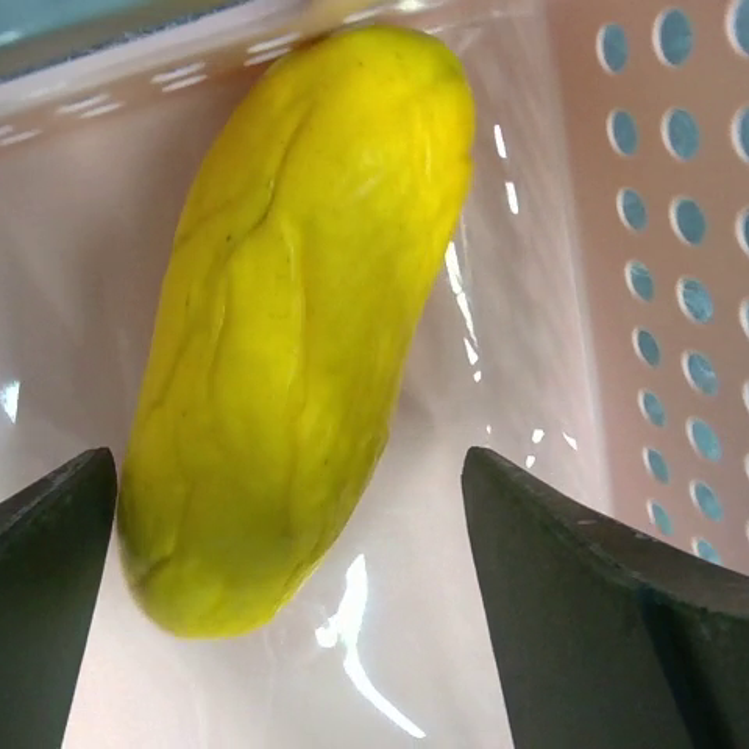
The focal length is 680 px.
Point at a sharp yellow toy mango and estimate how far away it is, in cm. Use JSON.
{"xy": [297, 312], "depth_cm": 10.3}
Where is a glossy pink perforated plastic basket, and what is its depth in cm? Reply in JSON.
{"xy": [718, 312], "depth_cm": 11.2}
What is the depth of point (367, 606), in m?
0.18
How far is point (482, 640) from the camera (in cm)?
19.1
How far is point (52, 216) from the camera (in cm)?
13.6
